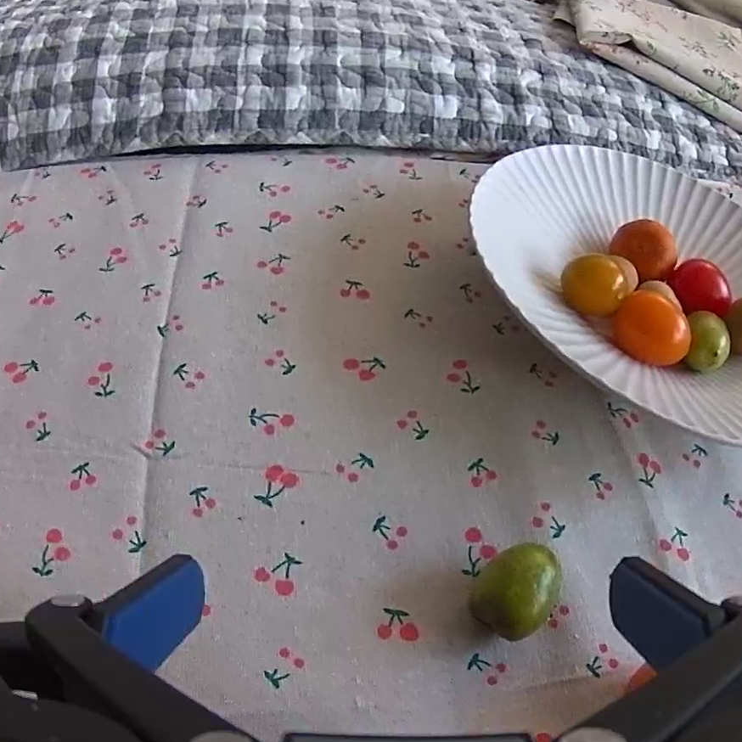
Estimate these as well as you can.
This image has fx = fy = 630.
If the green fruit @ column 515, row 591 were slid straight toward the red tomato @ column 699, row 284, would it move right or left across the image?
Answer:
right
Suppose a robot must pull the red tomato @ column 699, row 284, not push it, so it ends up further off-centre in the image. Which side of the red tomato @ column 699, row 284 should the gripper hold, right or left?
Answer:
right
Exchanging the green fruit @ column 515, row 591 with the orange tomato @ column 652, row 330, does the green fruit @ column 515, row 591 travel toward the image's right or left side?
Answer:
right
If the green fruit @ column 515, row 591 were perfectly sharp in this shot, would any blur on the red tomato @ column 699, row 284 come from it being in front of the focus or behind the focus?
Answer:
behind the focus
